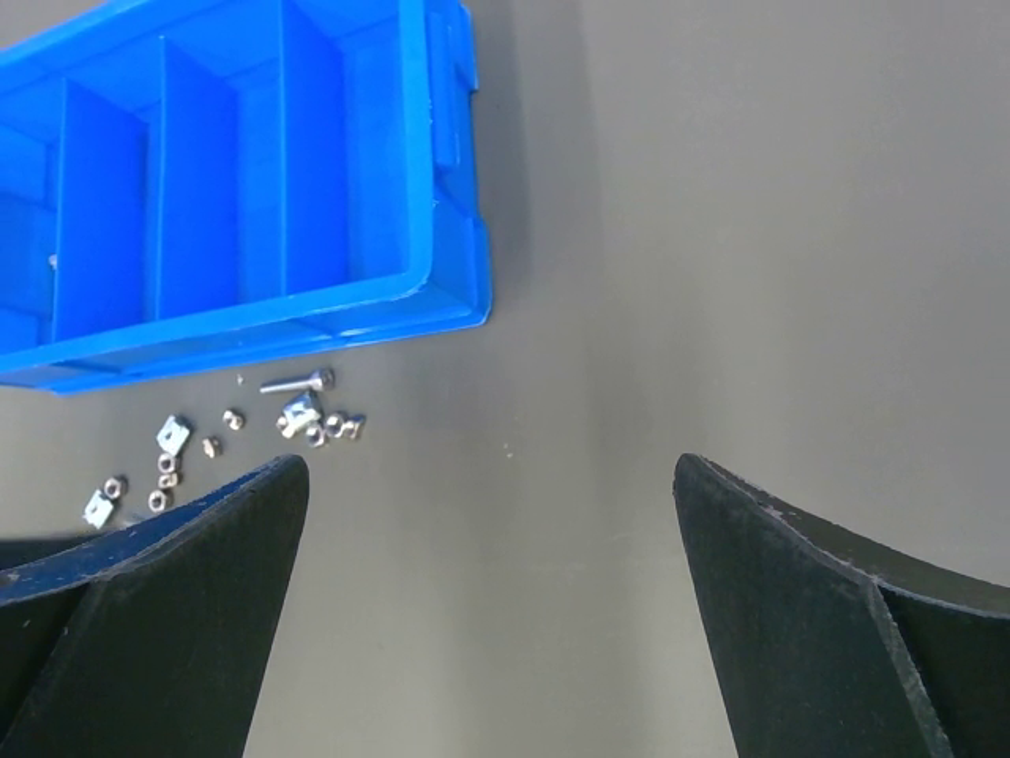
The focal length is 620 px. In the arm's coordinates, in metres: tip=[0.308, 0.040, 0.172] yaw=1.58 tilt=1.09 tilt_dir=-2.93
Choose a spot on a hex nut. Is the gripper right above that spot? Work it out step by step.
Hex nut: at (160, 498)
Going straight down, the gripper lands at: (612, 483)
Gap right in the image ≈ -0.290 m
Gap up in the image ≈ -0.009 m
Image right, in the arm's axes = (cos(yaw), sin(yaw)) = (cos(1.58), sin(1.58)) = (-0.009, 1.000)
Image up, in the arm's axes = (-sin(yaw), cos(yaw)) = (-1.000, -0.009)
Move = gap right × image right + gap up × image up = -0.290 × (-0.009, 1.000) + (-0.009) × (-1.000, -0.009) = (0.012, -0.290) m
Goal = tip + move = (0.308, 0.040) + (0.012, -0.290) = (0.320, -0.250) m
Length of the move = √(0.012² + (-0.290)²) = 0.290 m
Lined up (within 0.02 m)? 0.290 ≥ 0.02, so no
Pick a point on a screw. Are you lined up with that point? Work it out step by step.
Screw: at (321, 379)
Going straight down, the gripper lands at: (612, 483)
Gap right in the image ≈ -0.166 m
Gap up in the image ≈ 0.060 m
Image right, in the arm's axes = (cos(yaw), sin(yaw)) = (cos(1.58), sin(1.58)) = (-0.009, 1.000)
Image up, in the arm's axes = (-sin(yaw), cos(yaw)) = (-1.000, -0.009)
Move = gap right × image right + gap up × image up = -0.166 × (-0.009, 1.000) + 0.060 × (-1.000, -0.009) = (-0.059, -0.167) m
Goal = tip + move = (0.308, 0.040) + (-0.059, -0.167) = (0.249, -0.127) m
Length of the move = √((-0.059)² + (-0.167)²) = 0.177 m
Lined up (within 0.02 m)? 0.177 ≥ 0.02, so no
